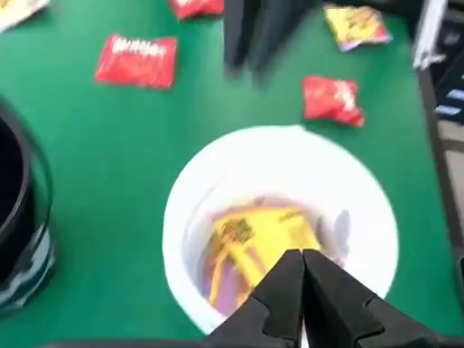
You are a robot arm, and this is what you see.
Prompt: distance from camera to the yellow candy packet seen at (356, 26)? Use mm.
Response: 498 mm

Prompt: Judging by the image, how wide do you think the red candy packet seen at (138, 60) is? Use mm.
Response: 82 mm

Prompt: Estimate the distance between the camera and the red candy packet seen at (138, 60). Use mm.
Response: 410 mm

